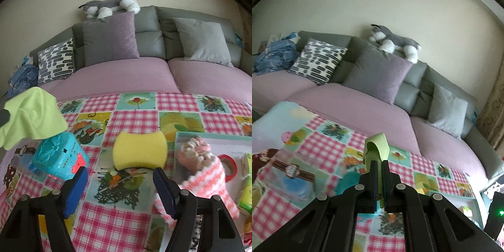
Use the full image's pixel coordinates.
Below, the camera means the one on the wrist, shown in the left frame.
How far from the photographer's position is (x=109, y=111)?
1.137ft

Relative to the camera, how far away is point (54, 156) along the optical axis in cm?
15.6

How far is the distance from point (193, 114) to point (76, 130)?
1.066ft

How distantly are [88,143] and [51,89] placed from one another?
0.720m

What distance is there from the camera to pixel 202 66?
522 mm

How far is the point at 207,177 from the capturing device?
0.380 feet

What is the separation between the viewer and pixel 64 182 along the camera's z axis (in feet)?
0.692

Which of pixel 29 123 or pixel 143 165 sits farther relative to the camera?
pixel 143 165

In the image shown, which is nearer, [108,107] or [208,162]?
[208,162]

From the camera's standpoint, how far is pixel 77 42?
0.850 metres

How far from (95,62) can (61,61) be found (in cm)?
31.7

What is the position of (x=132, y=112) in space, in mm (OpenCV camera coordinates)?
(17, -39, 328)

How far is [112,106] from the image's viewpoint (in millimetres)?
361

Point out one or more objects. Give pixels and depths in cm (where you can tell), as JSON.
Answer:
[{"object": "blue basket", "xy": [61, 155], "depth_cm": 15.7}, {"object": "teal box", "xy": [219, 134]}, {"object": "green cloth", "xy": [29, 114], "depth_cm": 12.5}, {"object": "yellow sponge", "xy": [140, 149], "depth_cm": 20.5}, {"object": "purple pillow", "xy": [111, 36], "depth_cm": 63.4}, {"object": "bright cover", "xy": [132, 112], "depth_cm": 32.5}]

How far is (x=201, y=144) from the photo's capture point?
181 mm

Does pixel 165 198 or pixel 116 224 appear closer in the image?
pixel 165 198

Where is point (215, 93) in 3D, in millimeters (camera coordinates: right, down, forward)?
(343, -132, 349)

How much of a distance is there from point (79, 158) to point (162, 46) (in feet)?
3.069
